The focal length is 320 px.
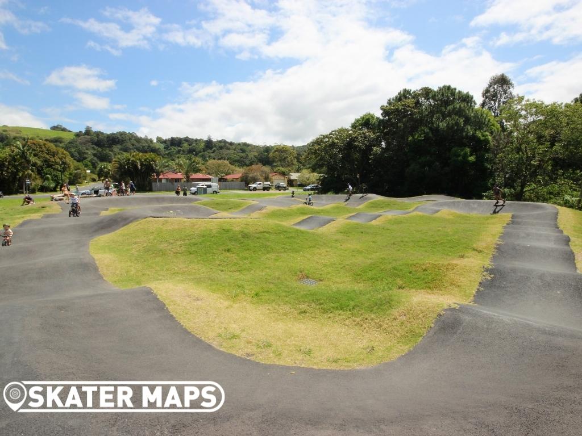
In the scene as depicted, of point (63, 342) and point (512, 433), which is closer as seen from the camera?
point (512, 433)

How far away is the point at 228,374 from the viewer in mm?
6090

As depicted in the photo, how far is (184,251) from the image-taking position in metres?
14.9

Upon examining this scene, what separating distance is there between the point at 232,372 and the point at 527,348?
6276 mm

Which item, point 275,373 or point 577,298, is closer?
point 275,373

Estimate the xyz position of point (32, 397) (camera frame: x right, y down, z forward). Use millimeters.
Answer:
(-3953, 2753, 4875)

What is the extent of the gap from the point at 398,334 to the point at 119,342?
6.59m

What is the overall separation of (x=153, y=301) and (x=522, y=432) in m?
8.89

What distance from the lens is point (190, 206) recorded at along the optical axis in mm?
27047

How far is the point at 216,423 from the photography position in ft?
14.9

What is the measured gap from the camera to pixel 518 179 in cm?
4009

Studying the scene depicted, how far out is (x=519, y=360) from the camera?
654 cm

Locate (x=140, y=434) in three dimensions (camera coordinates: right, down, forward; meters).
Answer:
(-2.02, 2.91, 4.29)

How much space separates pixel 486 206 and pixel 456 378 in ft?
90.1

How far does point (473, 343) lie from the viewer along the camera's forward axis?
727cm

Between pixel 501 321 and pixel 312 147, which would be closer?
pixel 501 321

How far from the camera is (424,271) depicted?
462 inches

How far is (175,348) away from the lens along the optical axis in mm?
7012

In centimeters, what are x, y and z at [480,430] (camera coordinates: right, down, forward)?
(264, 295, 443)

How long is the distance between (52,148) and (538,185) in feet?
256

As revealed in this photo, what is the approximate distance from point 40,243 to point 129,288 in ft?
31.6

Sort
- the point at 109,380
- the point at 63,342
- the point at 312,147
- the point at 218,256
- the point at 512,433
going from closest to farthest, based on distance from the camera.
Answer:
the point at 512,433
the point at 109,380
the point at 63,342
the point at 218,256
the point at 312,147

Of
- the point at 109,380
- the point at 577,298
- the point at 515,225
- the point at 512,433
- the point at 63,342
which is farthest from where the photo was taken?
the point at 515,225
